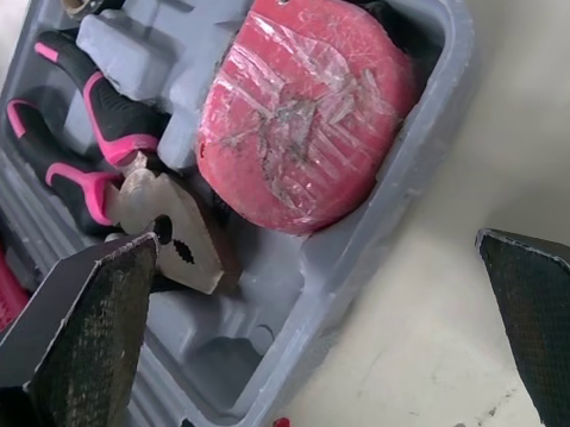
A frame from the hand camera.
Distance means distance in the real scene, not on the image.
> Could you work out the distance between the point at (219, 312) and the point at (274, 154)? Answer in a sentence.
As the crow flies, the point at (219, 312) to the point at (274, 154) is 5.1 cm.
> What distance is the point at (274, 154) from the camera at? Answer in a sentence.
Seen from the camera, the point at (274, 154) lies at a depth of 11.0 cm.
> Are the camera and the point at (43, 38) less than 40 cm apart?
Yes.
